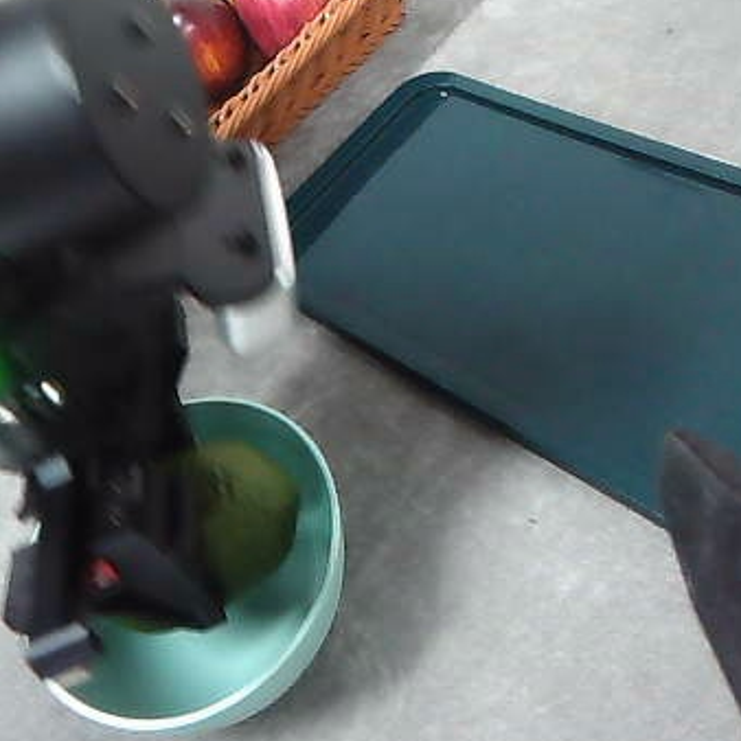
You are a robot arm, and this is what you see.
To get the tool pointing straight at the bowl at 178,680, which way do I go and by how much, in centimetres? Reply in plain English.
Adjust 4 centimeters left and 21 centimeters down.
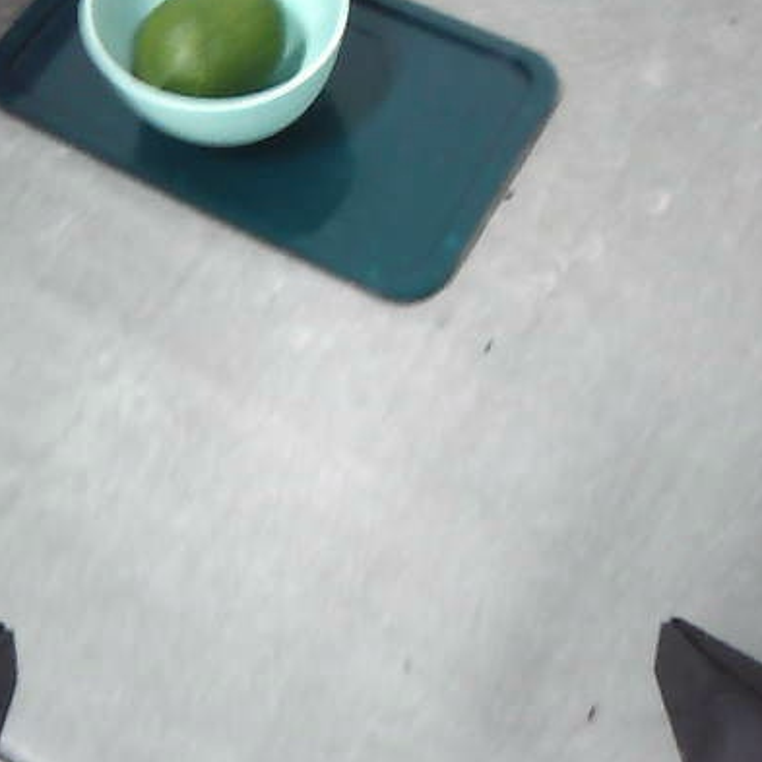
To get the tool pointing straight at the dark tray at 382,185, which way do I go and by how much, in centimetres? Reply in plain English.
Adjust 2 centimeters right and 3 centimeters up.
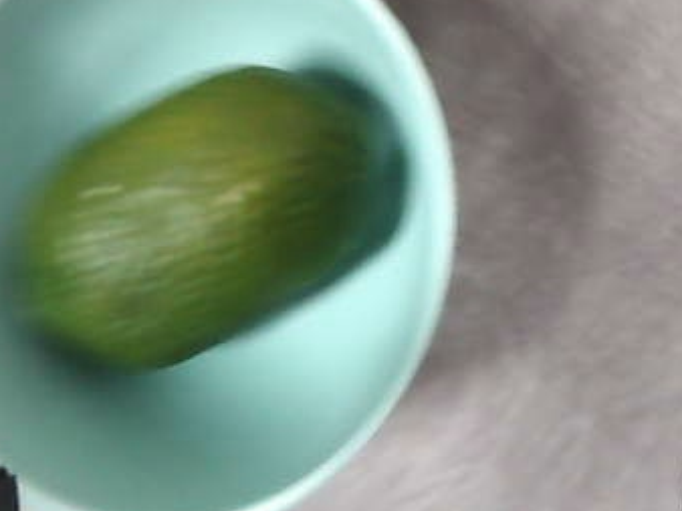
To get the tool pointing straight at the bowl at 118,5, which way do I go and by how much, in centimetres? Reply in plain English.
Adjust 5 centimeters left and 6 centimeters up.
